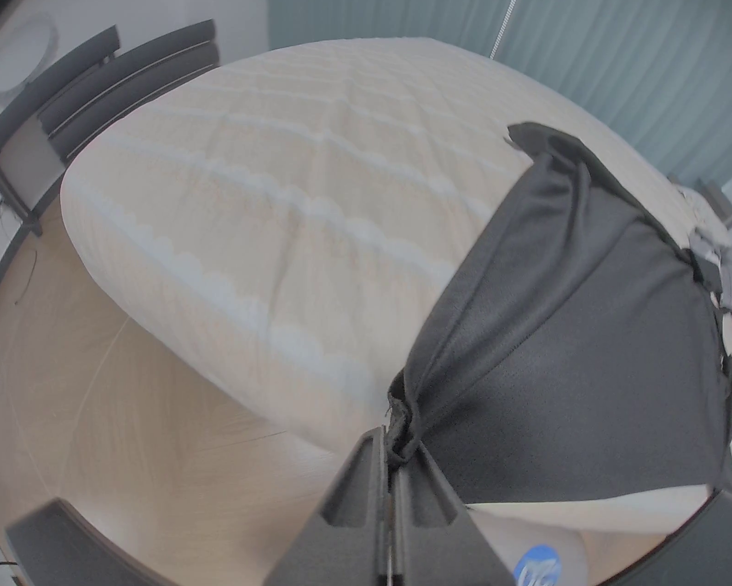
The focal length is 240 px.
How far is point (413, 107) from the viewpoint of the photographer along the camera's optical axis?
9.45 inches

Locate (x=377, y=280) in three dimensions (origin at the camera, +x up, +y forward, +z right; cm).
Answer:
(0.7, 12.7, 0.6)

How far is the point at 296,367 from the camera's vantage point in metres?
0.110

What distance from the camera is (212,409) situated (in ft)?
1.483

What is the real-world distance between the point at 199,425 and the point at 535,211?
0.680 meters

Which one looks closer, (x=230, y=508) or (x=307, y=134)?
(x=307, y=134)

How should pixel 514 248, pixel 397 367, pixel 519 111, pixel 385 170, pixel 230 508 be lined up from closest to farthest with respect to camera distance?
pixel 397 367, pixel 514 248, pixel 385 170, pixel 519 111, pixel 230 508

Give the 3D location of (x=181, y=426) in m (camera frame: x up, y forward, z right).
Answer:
(-0.293, 0.422, -0.431)

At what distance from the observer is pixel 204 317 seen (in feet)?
0.393

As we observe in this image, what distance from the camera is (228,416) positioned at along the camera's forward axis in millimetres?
451

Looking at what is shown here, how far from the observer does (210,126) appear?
7.70 inches

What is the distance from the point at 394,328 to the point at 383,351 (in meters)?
0.013

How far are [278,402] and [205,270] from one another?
0.277 feet

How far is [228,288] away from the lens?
0.121m

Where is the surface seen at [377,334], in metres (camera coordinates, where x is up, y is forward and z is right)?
(-0.020, 0.114, 0.006)

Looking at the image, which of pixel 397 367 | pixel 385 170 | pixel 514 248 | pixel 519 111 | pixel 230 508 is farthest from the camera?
pixel 230 508

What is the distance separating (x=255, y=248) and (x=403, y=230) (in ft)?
0.290

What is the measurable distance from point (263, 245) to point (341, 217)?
4.9cm

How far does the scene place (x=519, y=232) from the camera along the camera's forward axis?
14.4 centimetres

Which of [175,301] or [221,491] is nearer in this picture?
[175,301]

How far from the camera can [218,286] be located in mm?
122

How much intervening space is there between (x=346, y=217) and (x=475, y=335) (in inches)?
4.02

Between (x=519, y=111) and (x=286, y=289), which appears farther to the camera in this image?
(x=519, y=111)
